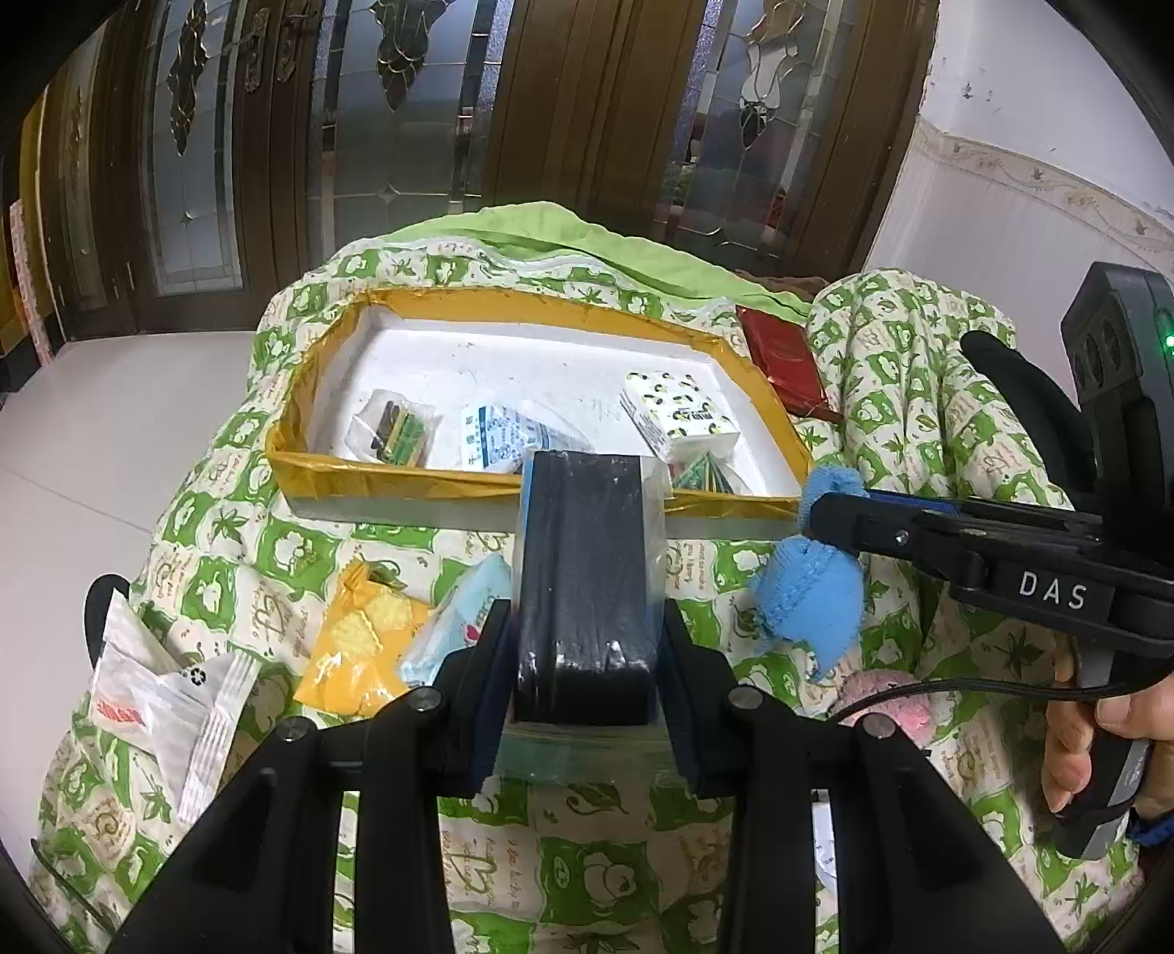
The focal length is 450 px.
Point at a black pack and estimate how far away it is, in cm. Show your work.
Location: (588, 573)
Opposite edges: (519, 586), (663, 591)
Size in the image = √((663 - 519)² + (591 - 586)²) = 144 px
Actual size ≈ 3.7 cm
Depth = focal length · actual size / size in the image = 450 · 3.7 / 144 = 11.6 cm
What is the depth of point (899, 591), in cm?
21.0
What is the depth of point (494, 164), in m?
0.842
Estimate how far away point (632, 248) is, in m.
0.471
